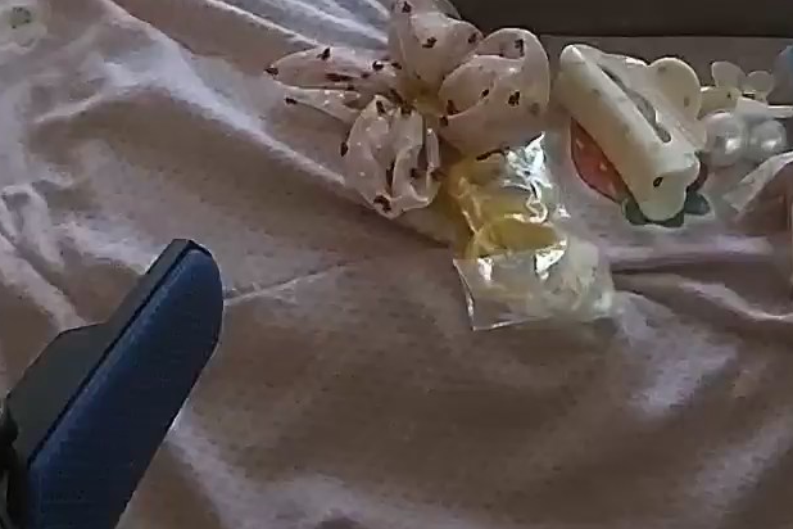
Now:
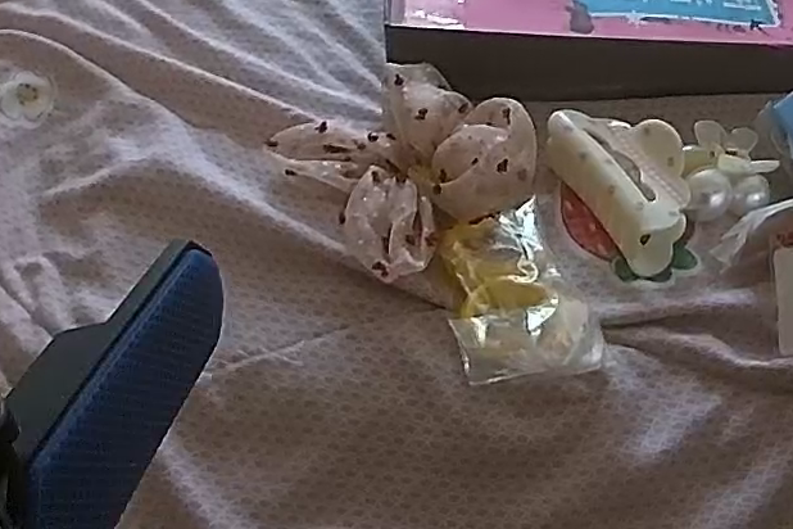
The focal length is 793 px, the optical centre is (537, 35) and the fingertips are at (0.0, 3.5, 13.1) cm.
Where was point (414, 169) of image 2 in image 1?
[420, 100]
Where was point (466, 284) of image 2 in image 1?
[472, 222]
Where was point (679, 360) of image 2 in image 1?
[690, 309]
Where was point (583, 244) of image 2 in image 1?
[592, 184]
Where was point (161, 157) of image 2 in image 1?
[155, 83]
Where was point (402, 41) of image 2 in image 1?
out of view
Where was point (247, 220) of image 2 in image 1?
[243, 149]
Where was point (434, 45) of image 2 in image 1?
out of view
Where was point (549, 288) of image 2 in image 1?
[558, 229]
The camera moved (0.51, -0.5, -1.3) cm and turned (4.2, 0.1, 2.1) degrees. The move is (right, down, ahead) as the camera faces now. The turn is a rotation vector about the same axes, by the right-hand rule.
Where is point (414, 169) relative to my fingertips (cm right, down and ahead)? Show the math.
Same point in image 1: (420, 100)
Lens distortion: small
With the camera's turn undone = (420, 100) rotated by (-4.2, -0.1, -2.1) degrees = (421, 163)
Parallax in x = 421 − 414 = 7 px, too small to triangulate
Depth ≈ 29.4 cm
Right of the camera ≈ -4.7 cm
Down from the camera ≈ 5.1 cm
Offset = (right, down, depth) − fingertips = (-4.7, 5.1, 29.4) − (0.0, 3.5, 13.1) = (-4.7, 1.6, 16.3) cm
Between the fingers? no
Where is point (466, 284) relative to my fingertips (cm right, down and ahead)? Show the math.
Same point in image 1: (472, 222)
Lens distortion: too large to triangulate
Depth ≈ 25.4 cm
Right of the camera ≈ -2.4 cm
Down from the camera ≈ 8.3 cm
Offset = (right, down, depth) − fingertips = (-2.4, 8.3, 25.4) − (0.0, 3.5, 13.1) = (-2.4, 4.8, 12.3) cm
Between the fingers? no
